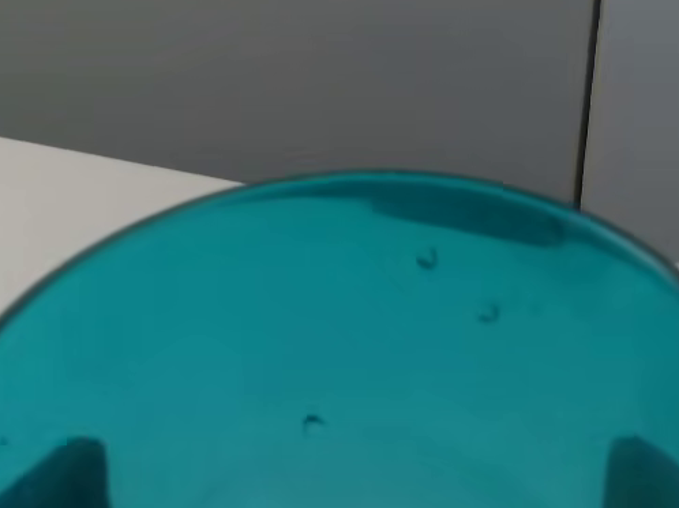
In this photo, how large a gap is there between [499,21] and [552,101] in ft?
0.150

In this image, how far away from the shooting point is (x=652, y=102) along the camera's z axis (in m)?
0.367

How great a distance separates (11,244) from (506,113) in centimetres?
23.5

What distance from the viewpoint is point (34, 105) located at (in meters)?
0.498

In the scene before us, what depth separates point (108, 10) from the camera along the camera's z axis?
43.6 centimetres

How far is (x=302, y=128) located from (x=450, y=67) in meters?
0.094

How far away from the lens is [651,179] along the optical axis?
39.0 cm

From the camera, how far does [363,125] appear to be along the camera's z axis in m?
0.430

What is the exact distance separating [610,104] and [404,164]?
4.29 inches

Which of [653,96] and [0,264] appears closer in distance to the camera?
[0,264]

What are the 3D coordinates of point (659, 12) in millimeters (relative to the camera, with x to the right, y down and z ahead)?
(130, -98, 340)

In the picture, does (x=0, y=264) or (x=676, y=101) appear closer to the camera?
(x=0, y=264)

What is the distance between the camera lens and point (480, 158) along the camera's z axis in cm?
41.6

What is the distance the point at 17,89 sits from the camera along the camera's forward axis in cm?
49.2

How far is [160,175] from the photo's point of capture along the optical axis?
28.8cm

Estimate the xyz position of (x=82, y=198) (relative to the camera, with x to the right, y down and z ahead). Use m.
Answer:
(-0.088, -0.019, 0.282)

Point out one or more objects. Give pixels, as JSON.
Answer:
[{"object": "teal cup", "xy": [357, 358]}]

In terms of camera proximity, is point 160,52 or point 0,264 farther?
point 160,52
